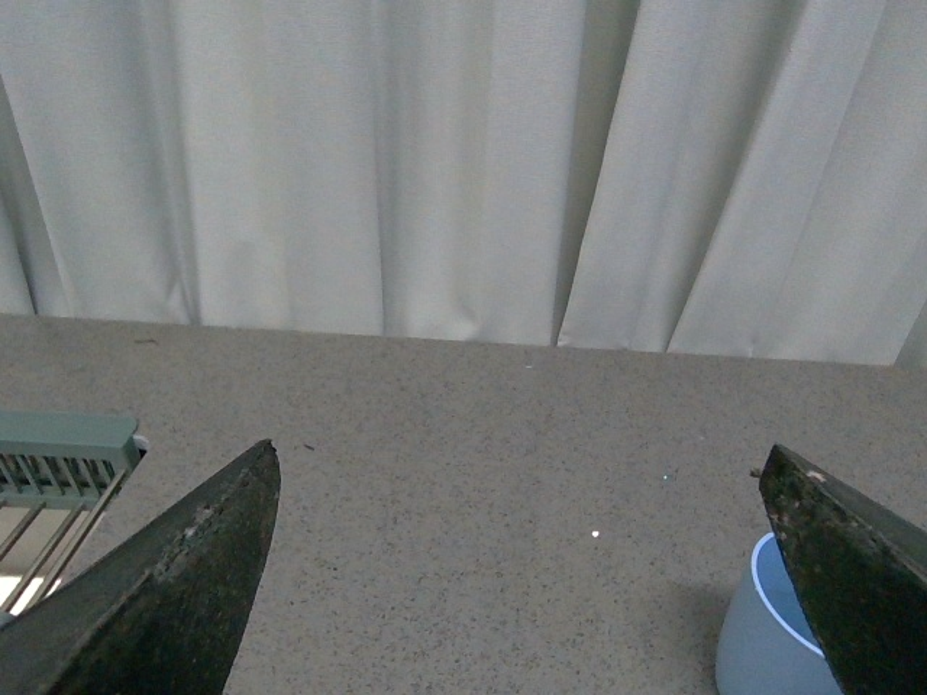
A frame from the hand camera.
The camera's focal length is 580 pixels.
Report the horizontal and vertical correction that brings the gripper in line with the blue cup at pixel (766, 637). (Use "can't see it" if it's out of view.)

Right: 14.1 centimetres, down: 19.3 centimetres.

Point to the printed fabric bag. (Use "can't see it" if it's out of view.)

can't see it

